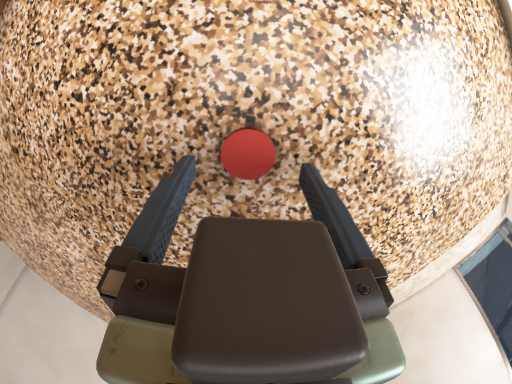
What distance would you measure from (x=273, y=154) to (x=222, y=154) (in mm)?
41

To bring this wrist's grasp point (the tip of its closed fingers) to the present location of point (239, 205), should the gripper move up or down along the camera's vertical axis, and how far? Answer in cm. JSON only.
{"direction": "down", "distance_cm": 3.1}

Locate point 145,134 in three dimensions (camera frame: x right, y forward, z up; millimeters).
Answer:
(-94, 167, 49)

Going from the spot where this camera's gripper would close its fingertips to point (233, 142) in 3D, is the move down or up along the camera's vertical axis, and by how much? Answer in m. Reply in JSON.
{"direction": "up", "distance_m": 0.020}

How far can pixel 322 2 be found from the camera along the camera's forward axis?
0.115 meters

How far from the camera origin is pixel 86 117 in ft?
0.498

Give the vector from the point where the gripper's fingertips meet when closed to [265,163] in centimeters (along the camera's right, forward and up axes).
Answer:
(1.4, 1.0, 0.5)

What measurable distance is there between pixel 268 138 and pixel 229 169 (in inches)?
1.61

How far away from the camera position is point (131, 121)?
15.9cm

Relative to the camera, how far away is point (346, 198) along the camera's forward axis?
0.685 ft

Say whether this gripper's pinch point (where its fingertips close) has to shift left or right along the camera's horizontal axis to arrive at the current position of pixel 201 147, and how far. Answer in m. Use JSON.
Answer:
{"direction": "left", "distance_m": 0.039}

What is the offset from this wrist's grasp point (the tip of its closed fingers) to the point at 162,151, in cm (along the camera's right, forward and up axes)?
(-7.5, 0.8, 1.7)

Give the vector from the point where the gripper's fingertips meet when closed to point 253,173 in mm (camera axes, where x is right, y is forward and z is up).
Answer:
(4, 14, -3)

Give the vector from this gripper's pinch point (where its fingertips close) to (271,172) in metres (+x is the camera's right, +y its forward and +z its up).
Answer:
(0.019, 0.023, -0.001)

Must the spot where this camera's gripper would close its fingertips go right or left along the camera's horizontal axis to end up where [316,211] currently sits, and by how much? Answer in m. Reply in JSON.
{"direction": "right", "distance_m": 0.042}

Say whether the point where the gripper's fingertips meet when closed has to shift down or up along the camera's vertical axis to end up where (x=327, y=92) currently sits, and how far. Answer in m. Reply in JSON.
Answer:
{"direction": "up", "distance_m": 0.060}

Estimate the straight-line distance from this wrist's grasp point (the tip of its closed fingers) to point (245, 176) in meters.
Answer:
0.017

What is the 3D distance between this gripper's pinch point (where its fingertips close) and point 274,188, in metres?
0.042

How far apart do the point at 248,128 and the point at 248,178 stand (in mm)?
43

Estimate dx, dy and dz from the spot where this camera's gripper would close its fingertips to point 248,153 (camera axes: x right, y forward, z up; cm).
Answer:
(0.0, 0.5, 1.2)
